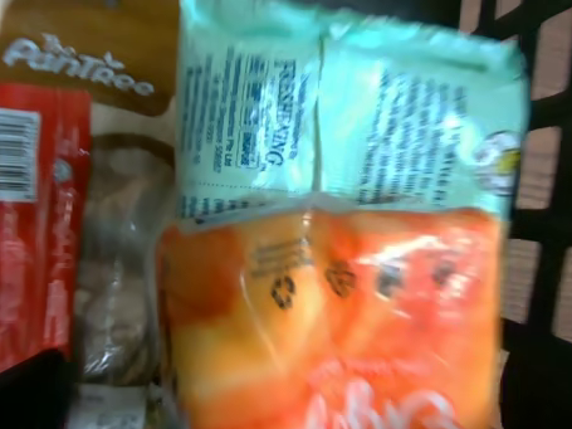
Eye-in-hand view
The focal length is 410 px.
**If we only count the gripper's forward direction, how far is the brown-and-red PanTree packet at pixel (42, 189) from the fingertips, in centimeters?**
Moving straight along its axis, the tool tip reaches the level of the brown-and-red PanTree packet at pixel (42, 189) after 6.6 cm.

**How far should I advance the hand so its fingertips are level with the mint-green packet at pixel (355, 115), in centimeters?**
In the gripper's forward direction, the gap from the tips to the mint-green packet at pixel (355, 115) measures 0.9 cm.

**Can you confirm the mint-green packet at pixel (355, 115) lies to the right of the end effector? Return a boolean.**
True

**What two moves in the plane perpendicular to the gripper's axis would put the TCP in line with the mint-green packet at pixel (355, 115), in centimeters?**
Aligning the claw with the mint-green packet at pixel (355, 115) in the gripper's own frame takes 1.5 cm to the right and 5.7 cm up.

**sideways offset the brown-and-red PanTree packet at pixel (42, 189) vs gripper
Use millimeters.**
The left/right displacement of the brown-and-red PanTree packet at pixel (42, 189) relative to the tool tip is 85 mm to the left.

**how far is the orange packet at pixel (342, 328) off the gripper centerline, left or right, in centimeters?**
The sideways correction needed to align the end effector with the orange packet at pixel (342, 328) is 1.1 cm to the right.

